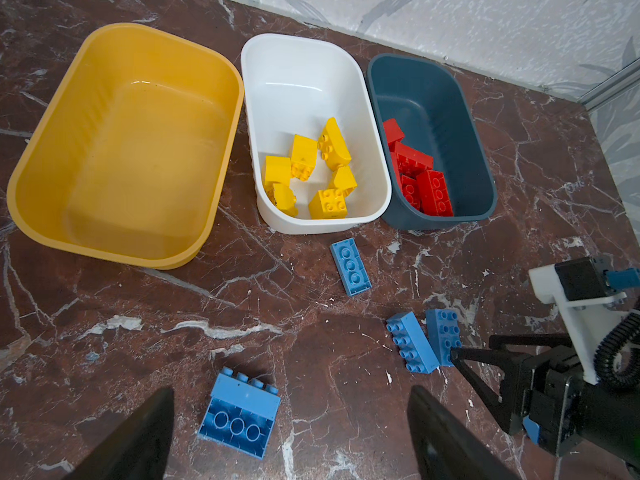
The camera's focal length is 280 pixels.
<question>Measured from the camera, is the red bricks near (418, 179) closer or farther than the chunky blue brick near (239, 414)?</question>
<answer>farther</answer>
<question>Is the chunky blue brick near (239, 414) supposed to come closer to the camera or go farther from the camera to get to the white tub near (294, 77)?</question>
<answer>farther</answer>
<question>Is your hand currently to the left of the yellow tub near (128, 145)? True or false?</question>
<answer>false</answer>
